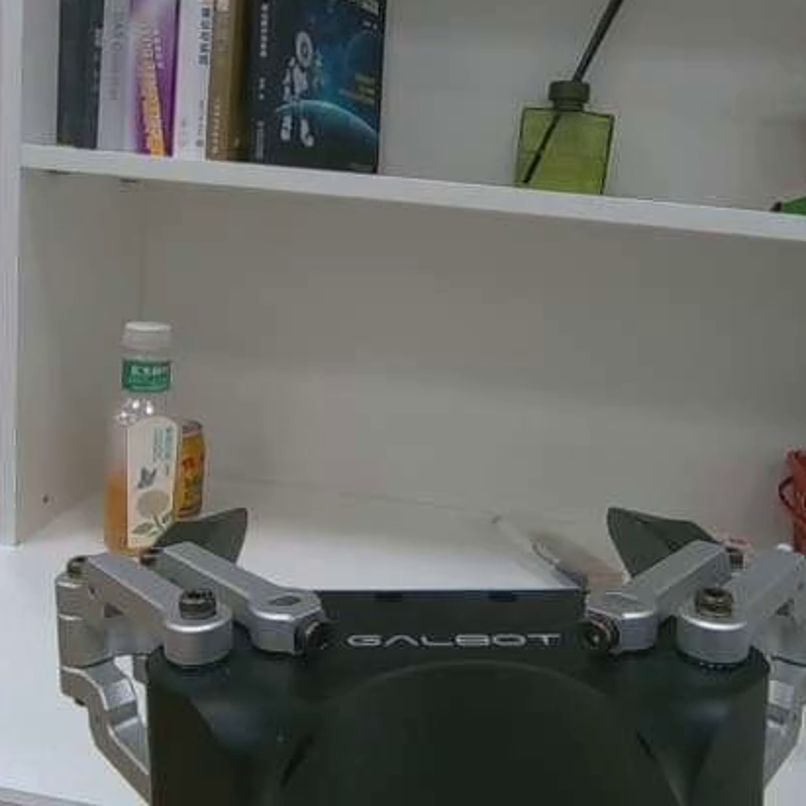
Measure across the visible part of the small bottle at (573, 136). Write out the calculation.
True size ≈ 8.4 cm
Edge pixels: (521, 131), (611, 140)
Apparent size = √((611 − 521)² + (140 − 131)²) = 90 px
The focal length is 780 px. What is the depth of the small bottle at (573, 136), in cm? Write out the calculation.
Depth = focal length × true size / apparent size = 780 × 8.4 / 90 = 72.8 cm
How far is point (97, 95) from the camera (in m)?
0.657
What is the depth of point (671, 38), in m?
0.742
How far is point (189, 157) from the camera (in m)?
0.634
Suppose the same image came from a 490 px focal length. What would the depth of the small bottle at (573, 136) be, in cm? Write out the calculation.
Depth = focal length × true size / apparent size = 490 × 8.4 / 90 = 45.7 cm
